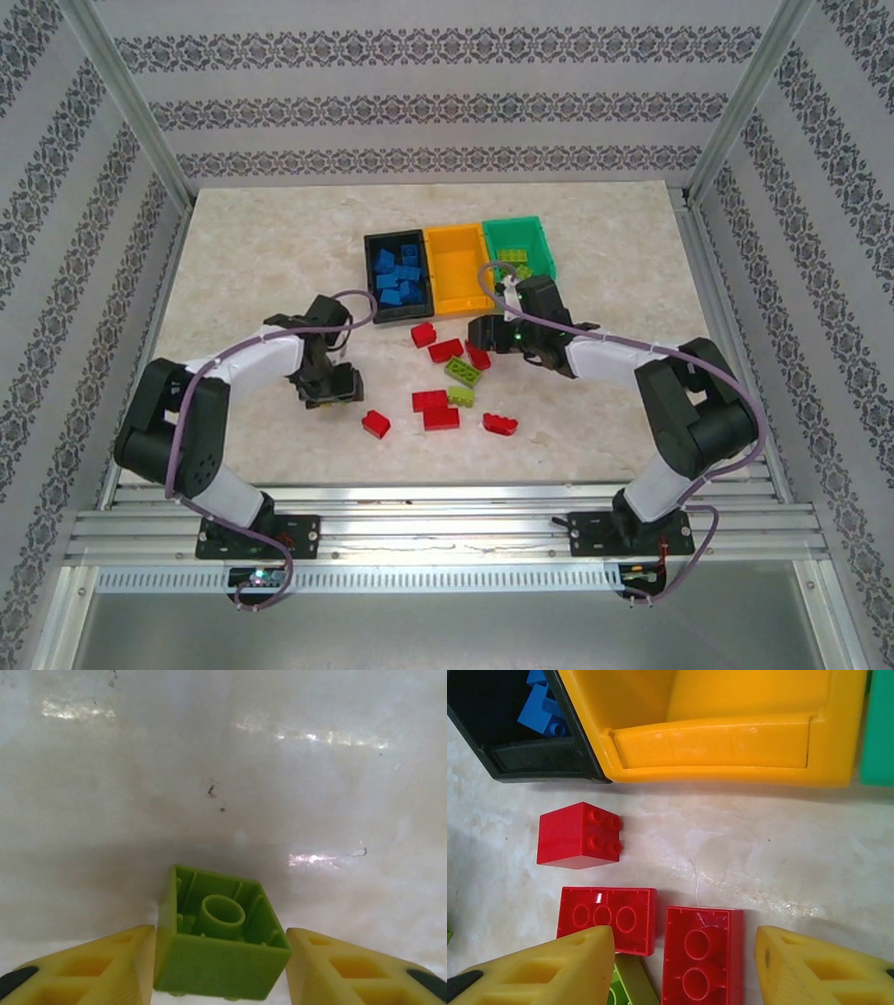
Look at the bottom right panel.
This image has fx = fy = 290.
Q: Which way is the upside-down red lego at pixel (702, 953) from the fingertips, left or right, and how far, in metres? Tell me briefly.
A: 0.008 metres to the right, roughly.
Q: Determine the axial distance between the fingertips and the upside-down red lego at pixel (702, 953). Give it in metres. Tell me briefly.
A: Roughly 0.021 metres ahead of the tips.
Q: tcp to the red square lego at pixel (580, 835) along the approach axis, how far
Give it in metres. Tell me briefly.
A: 0.077 metres in the pointing direction.
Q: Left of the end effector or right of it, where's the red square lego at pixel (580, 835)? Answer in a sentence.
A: The answer is left.
